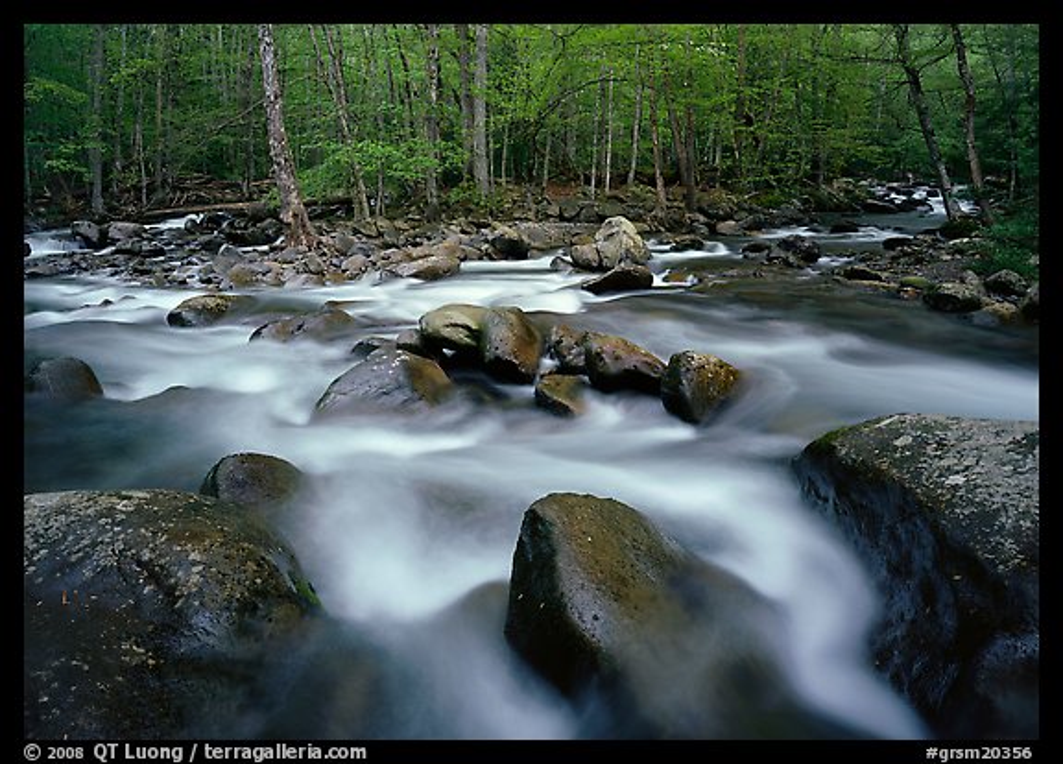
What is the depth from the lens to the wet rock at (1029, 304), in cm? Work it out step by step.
Edge pixels: (1036, 282), (1036, 322)
Actual span across the line of sight ≈ 40.9 cm
Apparent span = 322 - 282 = 40 px
Focal length ≈ 630 px
Distance = focal length × actual span / apparent span = 630 × 40.9 / 40 = 644.2 cm
